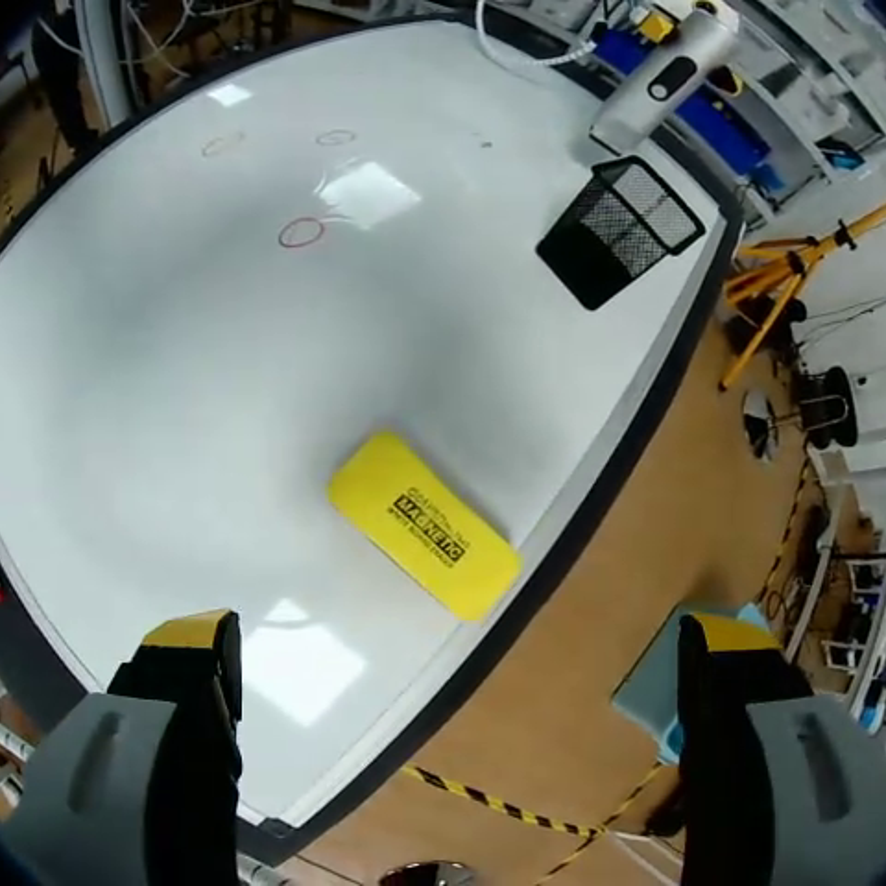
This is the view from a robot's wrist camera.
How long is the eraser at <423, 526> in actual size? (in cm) 11.0
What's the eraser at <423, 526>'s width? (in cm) 4.7
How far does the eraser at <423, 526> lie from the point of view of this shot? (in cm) 19.8
